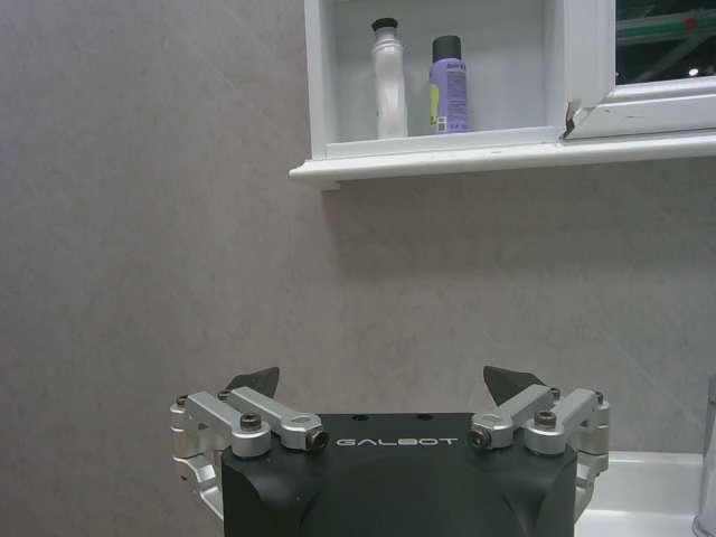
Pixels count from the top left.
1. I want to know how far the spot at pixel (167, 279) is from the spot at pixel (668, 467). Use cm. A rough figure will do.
70 cm
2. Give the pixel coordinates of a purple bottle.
(450, 84)
